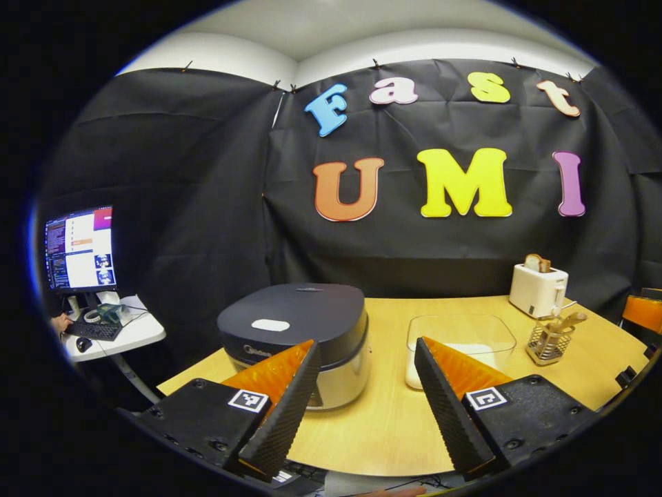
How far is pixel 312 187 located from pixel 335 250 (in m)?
0.323

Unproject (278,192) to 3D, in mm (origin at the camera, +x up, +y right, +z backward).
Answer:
(288, -245, -954)

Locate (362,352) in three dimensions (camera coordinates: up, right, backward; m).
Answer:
(-0.159, 0.037, -0.262)

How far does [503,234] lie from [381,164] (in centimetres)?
53.9

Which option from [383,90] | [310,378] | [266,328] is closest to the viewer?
[310,378]

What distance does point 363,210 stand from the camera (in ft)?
2.672

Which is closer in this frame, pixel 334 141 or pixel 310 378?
pixel 310 378

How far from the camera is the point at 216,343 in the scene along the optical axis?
85.3 centimetres

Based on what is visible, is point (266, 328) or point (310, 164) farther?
point (310, 164)

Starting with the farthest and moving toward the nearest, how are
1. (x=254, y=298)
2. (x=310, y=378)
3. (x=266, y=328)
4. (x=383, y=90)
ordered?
(x=383, y=90)
(x=254, y=298)
(x=266, y=328)
(x=310, y=378)

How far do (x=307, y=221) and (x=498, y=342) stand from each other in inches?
32.27

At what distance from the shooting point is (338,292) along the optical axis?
1.230 feet

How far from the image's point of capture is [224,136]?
0.808 m

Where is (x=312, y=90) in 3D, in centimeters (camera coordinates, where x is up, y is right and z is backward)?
(96.3, -15.4, -88.5)

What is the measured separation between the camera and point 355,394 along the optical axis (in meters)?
0.247

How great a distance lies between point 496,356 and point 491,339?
0.145m

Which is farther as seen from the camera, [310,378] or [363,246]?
[363,246]

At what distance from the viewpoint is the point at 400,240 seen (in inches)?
29.81

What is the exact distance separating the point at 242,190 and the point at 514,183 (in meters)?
1.110

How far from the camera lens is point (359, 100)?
30.85 inches

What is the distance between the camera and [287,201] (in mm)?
939

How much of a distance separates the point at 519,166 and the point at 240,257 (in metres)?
1.207

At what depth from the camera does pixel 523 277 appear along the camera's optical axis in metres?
0.472
